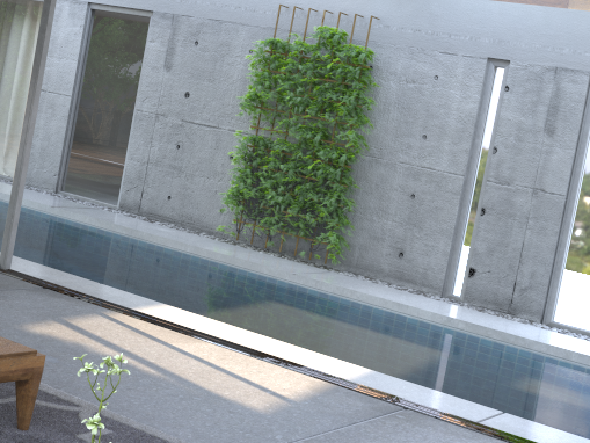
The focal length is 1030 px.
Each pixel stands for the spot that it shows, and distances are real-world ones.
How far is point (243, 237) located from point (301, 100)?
181 cm

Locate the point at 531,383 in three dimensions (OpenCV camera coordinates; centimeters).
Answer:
(173, 119, 744)

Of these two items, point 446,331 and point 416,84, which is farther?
point 416,84

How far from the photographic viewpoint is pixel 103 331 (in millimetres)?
6533

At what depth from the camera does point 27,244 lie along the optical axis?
9.69 m

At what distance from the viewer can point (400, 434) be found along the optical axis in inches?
211

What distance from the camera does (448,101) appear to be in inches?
411

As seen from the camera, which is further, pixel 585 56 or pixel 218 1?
pixel 218 1

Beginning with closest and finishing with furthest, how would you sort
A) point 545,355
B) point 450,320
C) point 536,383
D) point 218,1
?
1. point 536,383
2. point 545,355
3. point 450,320
4. point 218,1

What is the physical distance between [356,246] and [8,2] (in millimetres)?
4566

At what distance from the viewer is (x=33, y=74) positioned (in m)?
7.81

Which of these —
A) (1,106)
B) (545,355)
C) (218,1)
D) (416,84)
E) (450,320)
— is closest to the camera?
(1,106)

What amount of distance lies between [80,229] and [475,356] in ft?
16.4

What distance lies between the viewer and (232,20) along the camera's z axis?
12.0m

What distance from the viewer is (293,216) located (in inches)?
452

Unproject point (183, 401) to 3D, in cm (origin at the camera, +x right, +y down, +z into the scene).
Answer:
(-56, 91, 530)

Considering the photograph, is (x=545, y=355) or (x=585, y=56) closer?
(x=545, y=355)

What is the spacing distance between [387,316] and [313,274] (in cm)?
143

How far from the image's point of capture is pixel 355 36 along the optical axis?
36.4 ft

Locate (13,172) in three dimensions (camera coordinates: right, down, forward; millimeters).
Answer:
(-2093, -372, 7907)

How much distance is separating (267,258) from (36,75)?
3926mm

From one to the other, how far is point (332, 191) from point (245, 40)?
7.39ft

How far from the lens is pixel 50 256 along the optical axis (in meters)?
9.22
